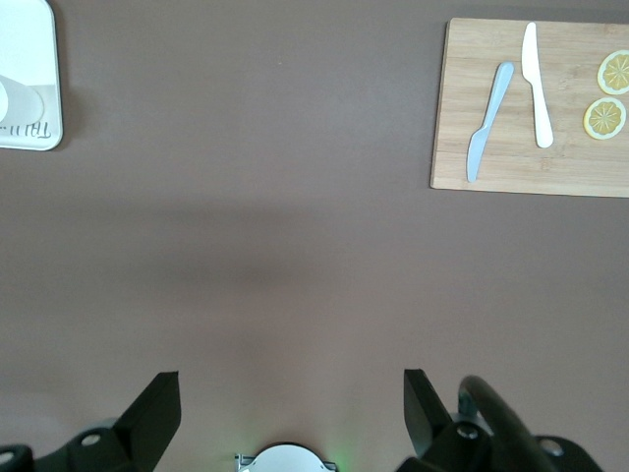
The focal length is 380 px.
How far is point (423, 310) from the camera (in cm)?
63.4
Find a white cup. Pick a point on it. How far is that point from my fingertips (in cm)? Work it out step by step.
Where the fingertips would meet: pixel (291, 376), depth: about 16.4 cm
White cup: pixel (21, 102), depth: about 52.5 cm
Forward = object depth - fingertip depth = 52.5 - 16.4 = 36.1 cm
Right of the fingertips: about -40.1 cm
Down from the fingertips: about -24.7 cm
Straight-line distance = sqrt(forward^2 + right^2 + down^2) = sqrt(36.1^2 + (-40.1)^2 + (-24.7)^2) = 59.3 cm
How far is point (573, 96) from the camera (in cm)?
55.0
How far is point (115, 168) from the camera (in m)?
0.59
